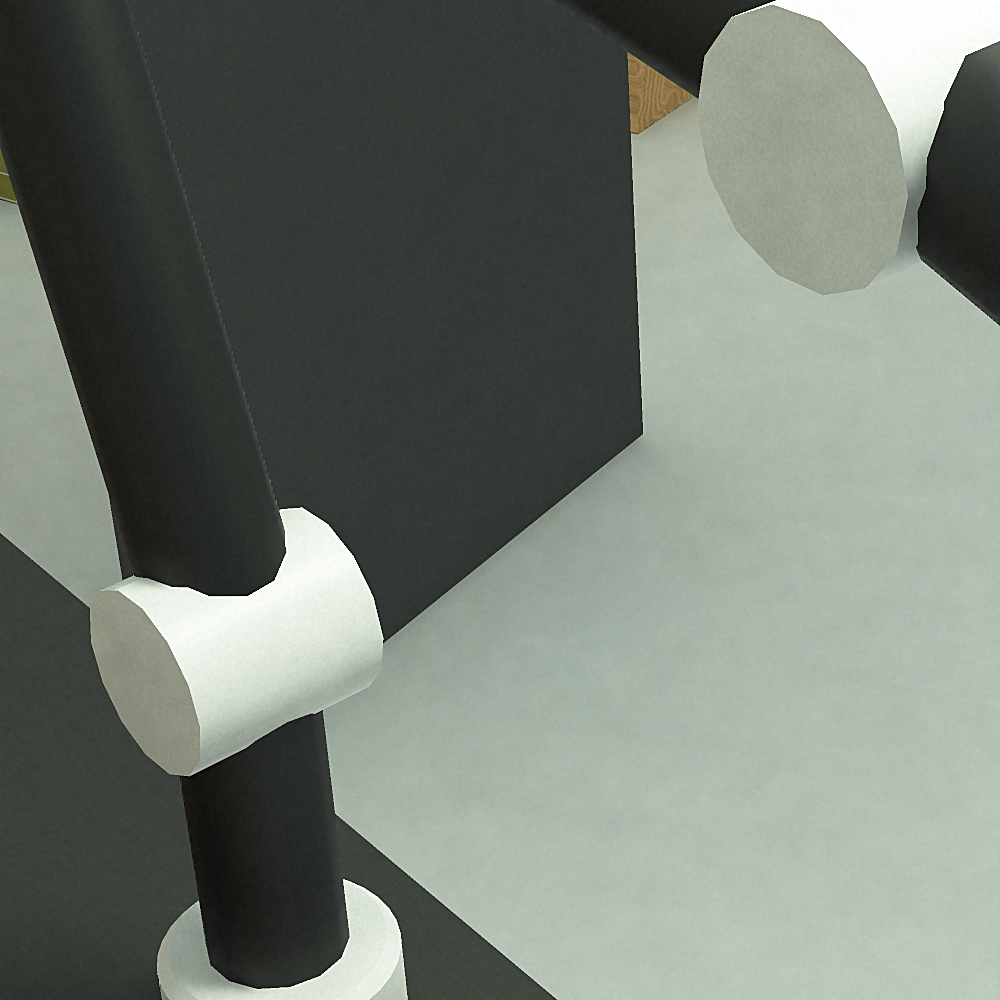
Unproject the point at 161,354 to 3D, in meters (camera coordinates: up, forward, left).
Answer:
(0.038, 0.708, 0.088)

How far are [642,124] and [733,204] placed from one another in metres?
2.437

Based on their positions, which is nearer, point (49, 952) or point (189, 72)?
point (49, 952)

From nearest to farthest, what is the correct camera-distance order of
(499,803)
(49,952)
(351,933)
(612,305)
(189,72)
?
1. (351,933)
2. (49,952)
3. (189,72)
4. (499,803)
5. (612,305)

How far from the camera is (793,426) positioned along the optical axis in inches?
93.86

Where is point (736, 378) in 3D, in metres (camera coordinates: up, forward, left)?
(0.110, 2.464, -0.214)

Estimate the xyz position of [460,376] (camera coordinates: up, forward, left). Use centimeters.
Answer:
(9.6, 212.1, 3.1)

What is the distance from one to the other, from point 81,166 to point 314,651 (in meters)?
0.144

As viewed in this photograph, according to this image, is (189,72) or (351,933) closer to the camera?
(351,933)

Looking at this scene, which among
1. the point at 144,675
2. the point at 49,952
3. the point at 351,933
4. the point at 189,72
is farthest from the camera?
the point at 189,72

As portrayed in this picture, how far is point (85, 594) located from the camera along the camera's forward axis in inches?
87.60

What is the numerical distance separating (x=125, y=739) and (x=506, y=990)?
7.65 inches

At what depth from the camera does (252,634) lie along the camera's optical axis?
0.725m

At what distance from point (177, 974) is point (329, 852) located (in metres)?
0.062

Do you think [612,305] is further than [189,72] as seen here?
Yes

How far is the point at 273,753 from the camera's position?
74.9 centimetres

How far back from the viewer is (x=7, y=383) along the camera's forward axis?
2544 millimetres

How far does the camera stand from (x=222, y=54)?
5.866 feet

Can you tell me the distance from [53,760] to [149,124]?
12.59 inches

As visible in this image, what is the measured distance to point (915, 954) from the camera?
178.9cm

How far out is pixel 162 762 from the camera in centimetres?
74.8

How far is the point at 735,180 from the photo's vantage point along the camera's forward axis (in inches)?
20.42

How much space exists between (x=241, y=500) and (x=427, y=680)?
4.503 ft
